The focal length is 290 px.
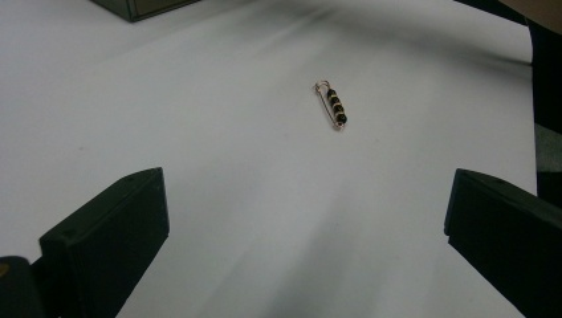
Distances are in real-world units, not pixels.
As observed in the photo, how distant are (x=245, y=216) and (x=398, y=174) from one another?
4.36 inches

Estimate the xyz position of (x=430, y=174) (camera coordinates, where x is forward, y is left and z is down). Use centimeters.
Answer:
(20.5, -10.7, 1.1)

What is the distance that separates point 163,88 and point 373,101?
17.0 centimetres

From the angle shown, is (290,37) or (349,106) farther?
(290,37)

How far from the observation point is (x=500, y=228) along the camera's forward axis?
2.81 inches

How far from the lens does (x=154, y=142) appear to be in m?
0.179

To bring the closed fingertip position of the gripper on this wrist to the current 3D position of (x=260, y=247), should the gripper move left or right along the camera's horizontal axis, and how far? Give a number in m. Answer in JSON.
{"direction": "left", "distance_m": 0.020}

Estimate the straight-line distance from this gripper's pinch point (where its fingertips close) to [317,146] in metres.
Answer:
0.091

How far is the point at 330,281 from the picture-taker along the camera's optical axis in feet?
0.472

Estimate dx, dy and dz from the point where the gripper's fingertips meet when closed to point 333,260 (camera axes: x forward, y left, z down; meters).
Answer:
(0.038, -0.018, 0.046)

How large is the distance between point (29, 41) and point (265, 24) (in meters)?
0.202

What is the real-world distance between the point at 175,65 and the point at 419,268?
22.4 cm

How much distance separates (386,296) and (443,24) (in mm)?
394

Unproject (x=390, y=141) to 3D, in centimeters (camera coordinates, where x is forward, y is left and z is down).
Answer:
(21.9, -8.3, -1.4)

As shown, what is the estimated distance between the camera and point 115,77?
21.0cm

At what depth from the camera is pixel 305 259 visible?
0.488 ft

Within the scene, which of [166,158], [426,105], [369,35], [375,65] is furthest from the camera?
[369,35]

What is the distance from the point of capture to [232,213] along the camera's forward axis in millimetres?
158

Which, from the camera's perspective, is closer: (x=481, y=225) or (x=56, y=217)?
(x=481, y=225)

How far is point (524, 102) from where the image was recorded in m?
0.296

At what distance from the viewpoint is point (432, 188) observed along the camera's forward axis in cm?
19.6

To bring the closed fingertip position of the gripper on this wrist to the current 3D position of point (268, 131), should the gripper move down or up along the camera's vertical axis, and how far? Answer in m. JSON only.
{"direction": "up", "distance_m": 0.027}

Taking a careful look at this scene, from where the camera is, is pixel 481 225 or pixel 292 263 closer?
pixel 481 225

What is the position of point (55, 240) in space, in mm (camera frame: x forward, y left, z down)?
(55, 43, 16)

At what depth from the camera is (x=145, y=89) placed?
8.18 inches

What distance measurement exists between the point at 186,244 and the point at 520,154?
269 millimetres

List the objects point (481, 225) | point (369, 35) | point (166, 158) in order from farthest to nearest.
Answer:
point (369, 35) → point (166, 158) → point (481, 225)
